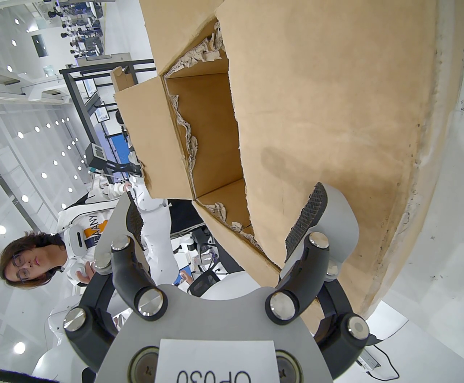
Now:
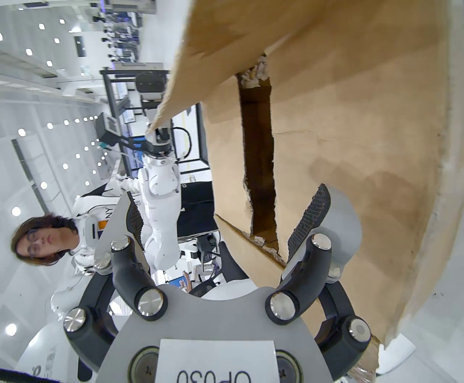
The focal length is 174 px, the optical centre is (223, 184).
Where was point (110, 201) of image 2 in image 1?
[94, 208]
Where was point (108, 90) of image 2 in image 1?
[72, 90]
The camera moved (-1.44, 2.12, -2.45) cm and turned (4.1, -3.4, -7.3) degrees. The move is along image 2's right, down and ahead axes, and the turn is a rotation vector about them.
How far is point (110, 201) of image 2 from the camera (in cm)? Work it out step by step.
Match in image 1: (94, 208)
Lens distortion: small
With the camera's turn undone = (94, 208) rotated by (-4.1, 3.4, 7.3) degrees = (106, 204)
Parallax in x = 106 - 110 = -4 px, too small to triangulate
Depth ≈ 86.3 cm
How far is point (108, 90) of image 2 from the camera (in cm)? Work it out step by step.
Match in image 1: (72, 90)
Lens distortion: too large to triangulate
Depth ≈ 109.1 cm
